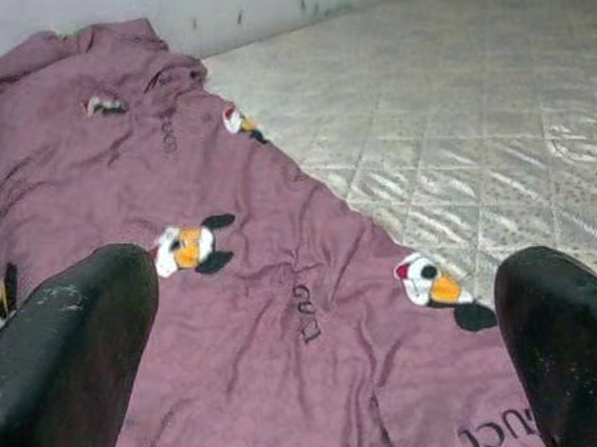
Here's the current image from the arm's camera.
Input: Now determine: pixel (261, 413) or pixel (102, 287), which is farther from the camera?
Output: Pixel (261, 413).
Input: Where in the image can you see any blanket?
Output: (249, 325)
